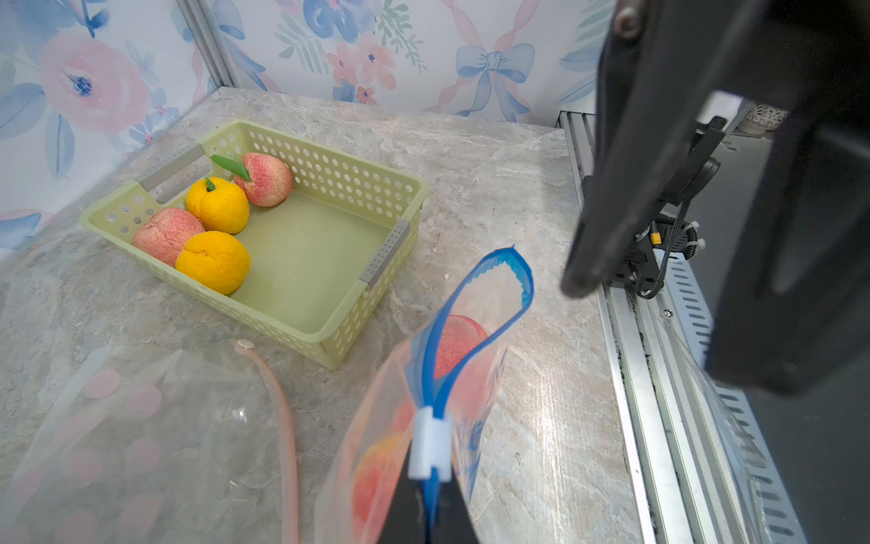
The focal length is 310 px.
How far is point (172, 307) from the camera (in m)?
0.34
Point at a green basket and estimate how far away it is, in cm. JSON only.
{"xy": [331, 244], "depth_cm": 39.2}
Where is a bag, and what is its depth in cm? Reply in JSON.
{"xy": [161, 456], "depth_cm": 25.3}
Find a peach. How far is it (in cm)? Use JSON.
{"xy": [267, 189], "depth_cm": 39.1}
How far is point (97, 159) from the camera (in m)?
0.47
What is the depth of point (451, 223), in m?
0.42
